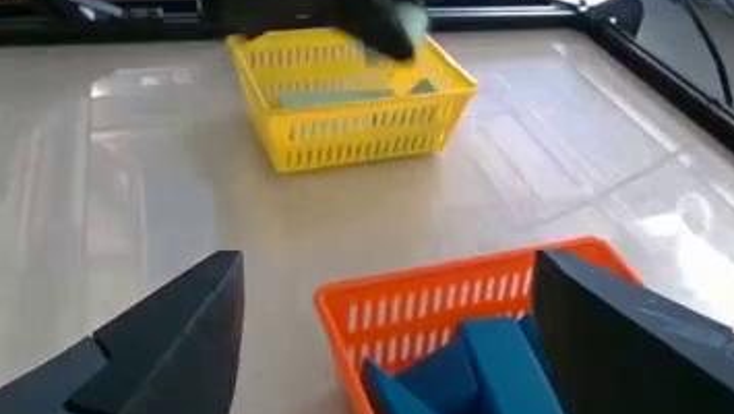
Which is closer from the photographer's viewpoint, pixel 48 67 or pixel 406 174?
pixel 406 174

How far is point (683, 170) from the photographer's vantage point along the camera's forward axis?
0.506 m

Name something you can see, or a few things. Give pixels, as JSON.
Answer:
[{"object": "yellow basket", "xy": [350, 94]}]

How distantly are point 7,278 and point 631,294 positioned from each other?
343mm

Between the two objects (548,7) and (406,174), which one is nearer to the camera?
(406,174)

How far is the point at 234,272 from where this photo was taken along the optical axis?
0.098 metres

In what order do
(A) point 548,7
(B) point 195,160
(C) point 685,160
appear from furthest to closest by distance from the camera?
(A) point 548,7
(C) point 685,160
(B) point 195,160

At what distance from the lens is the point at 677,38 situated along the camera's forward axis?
2880 millimetres

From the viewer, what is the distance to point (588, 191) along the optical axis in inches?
18.51

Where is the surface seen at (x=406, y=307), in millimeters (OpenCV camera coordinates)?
(17, 45, 312)

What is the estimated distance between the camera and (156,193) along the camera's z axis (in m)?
0.416

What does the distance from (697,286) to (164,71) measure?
41.5cm

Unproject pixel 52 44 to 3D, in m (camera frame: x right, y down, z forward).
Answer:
(-0.268, -0.138, 0.555)

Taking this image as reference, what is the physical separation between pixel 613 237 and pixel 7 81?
0.452 metres

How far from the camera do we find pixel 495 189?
460mm

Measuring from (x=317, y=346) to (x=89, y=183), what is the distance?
0.189 m

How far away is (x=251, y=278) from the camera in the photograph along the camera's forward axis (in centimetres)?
37.0

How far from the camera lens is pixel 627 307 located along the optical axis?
8.7 centimetres
